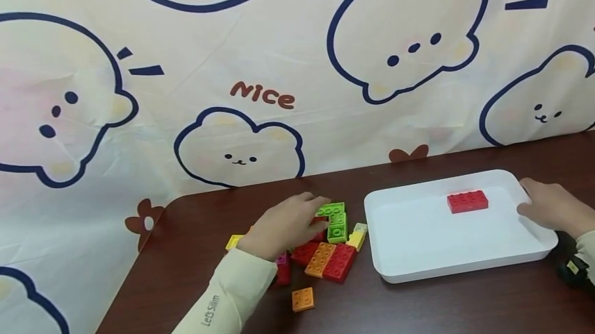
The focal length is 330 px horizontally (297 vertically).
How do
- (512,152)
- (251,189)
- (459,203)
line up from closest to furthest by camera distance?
(459,203), (512,152), (251,189)

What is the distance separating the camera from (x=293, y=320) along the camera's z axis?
50.0 centimetres

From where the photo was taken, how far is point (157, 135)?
683 mm

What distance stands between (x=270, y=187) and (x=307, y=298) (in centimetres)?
32.1

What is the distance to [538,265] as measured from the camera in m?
0.43

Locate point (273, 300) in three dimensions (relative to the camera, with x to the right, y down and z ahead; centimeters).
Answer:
(-3.5, 22.8, 53.2)

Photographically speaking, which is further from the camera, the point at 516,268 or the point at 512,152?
the point at 512,152

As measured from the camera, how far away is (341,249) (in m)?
0.54

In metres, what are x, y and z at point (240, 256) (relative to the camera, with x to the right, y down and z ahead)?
(-0.068, 0.123, 0.432)

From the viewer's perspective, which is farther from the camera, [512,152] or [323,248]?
[512,152]

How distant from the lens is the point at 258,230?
0.47 meters

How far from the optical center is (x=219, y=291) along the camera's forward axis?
41.7 centimetres

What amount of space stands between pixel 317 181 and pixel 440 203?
27.8 centimetres

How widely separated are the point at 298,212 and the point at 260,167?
0.25 metres

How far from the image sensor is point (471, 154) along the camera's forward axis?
0.65m

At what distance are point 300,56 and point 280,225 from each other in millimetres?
286

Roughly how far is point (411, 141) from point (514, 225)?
267 mm

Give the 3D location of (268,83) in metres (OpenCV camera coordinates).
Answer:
(-0.046, -0.153, 0.563)

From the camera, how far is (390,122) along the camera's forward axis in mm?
627

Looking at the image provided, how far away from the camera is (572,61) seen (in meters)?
0.49

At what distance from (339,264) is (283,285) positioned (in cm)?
9.8

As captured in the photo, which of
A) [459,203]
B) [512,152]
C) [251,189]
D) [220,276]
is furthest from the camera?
[251,189]

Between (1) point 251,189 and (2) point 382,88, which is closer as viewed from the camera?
(2) point 382,88
